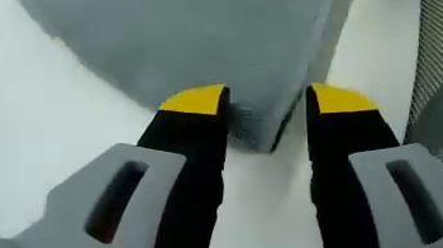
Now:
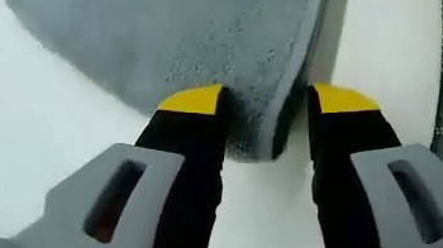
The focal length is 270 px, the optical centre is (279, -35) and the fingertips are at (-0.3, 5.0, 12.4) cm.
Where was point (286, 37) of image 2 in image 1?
[289, 57]
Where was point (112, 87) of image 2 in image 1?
[113, 82]
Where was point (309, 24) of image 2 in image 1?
[311, 50]
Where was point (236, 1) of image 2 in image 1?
[244, 23]
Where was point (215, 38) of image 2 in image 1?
[221, 51]
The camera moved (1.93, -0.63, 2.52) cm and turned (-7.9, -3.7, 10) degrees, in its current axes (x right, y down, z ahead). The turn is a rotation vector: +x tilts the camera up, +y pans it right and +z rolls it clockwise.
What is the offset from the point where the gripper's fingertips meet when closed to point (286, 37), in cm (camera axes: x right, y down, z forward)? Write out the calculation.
In image 1: (289, 57)
Lens distortion: small
Without the rotation = (289, 57) rotated by (7.9, 3.7, -10) degrees = (318, 13)
Parallax in x = 318 - 286 = 32 px
Pixels from centre = 318 - 279 = 39 px
Depth = (focal length * move right - pixels from centre * move ahead) / parallax = (270 * 1.93 - 39 * 2.52) / 32 = (521.1 - 98.28) / 32 = 422.82 / 32 = 13.2 cm
Right of the camera = (x - centre x) * depth / focal length = (286 - 279) * 13.2 / 270 = 0.3 cm
Down from the camera = (y - centre y) * depth / focal length = (37 - (-35)) * 13.2 / 270 = 3.5 cm
From the fingertips = (right, down, depth) - fingertips = (0.3, 3.5, 13.2) - (-0.3, 5.0, 12.4) = (0.6, -1.5, 0.8) cm
Between the fingers? maybe
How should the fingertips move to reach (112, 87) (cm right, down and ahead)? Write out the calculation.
In image 1: (113, 82)
Lens distortion: too large to triangulate
Depth ~ 13.1 cm
Right of the camera ~ -10.4 cm
Down from the camera ~ 7.6 cm
From the fingertips = (right, down, depth) - fingertips = (-10.4, 7.6, 13.1) - (-0.3, 5.0, 12.4) = (-10.1, 2.6, 0.7) cm
Between the fingers? no
